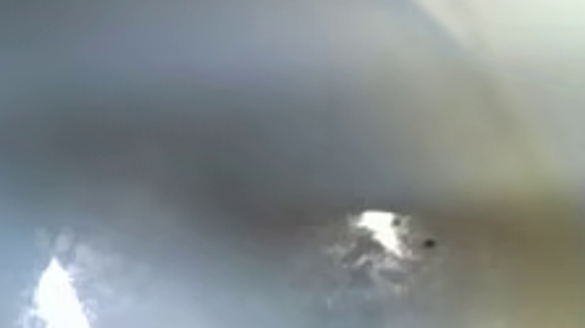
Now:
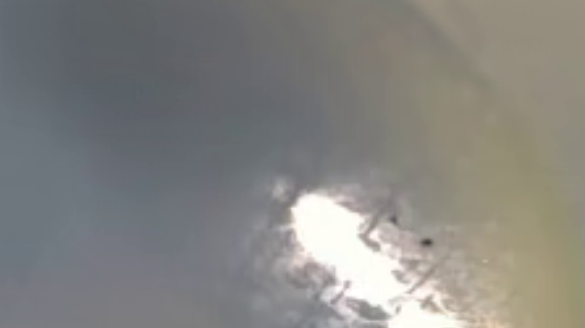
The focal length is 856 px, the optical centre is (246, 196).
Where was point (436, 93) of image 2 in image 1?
moved
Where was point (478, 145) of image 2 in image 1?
moved
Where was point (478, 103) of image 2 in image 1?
moved
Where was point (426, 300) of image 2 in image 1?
moved
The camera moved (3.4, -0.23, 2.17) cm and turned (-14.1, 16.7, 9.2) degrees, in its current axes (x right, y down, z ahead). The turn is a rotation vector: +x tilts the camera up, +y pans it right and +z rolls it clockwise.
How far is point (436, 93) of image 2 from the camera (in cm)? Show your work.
Match in image 1: it moved, so can't triangulate
Estimated depth ≈ 5.7 cm
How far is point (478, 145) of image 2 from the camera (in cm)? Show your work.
Match in image 1: it moved, so can't triangulate
Estimated depth ≈ 6.0 cm
